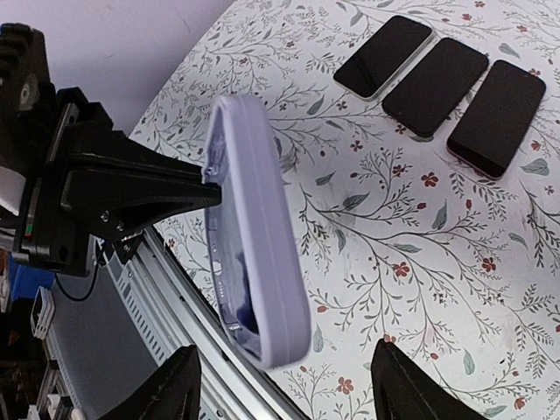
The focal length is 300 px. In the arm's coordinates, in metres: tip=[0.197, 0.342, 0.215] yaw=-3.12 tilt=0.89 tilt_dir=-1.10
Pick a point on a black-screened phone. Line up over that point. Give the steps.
Black-screened phone: pixel (370, 69)
Going straight down, the gripper lands at: (385, 322)
Offset right in the picture ≈ 0.027 m, after correcting for the viewing angle (in raw pixels, the point is left of the landing spot)
Offset up in the picture ≈ 0.294 m
Picture right, in the arm's axes = (cos(yaw), sin(yaw)) = (cos(-3.12), sin(-3.12)) = (-1.000, -0.022)
Picture up, in the arm's axes = (-sin(yaw), cos(yaw)) = (0.022, -1.000)
Move = offset right * picture right + offset up * picture up = 0.027 * (-1.000, -0.022) + 0.294 * (0.022, -1.000) = (-0.021, -0.295) m
Target = tip + move = (0.197, 0.342) + (-0.021, -0.295) = (0.176, 0.047) m
Length of the move = sqrt((-0.021)^2 + (-0.295)^2) = 0.296 m
Lined up already (within 0.02 m)? 0.296 >= 0.02, so no
